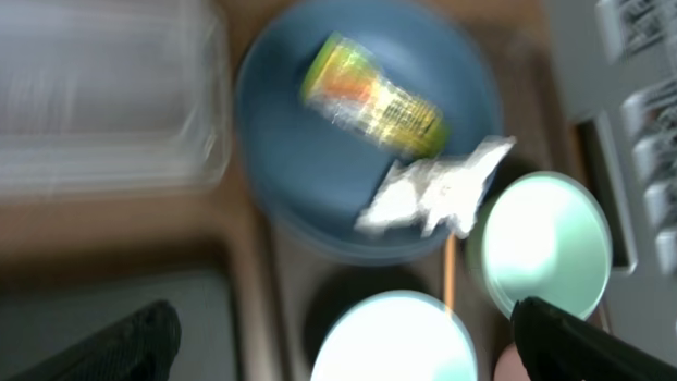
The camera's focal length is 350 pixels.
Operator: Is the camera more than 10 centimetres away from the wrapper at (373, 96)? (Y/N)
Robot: Y
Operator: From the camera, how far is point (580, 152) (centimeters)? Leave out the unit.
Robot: 34.8
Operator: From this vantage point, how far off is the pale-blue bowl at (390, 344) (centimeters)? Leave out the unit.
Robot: 28.0
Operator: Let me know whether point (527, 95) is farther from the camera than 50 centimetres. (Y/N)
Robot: N
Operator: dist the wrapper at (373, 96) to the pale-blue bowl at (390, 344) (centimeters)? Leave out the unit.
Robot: 20.1
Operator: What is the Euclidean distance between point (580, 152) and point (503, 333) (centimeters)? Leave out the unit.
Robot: 19.5
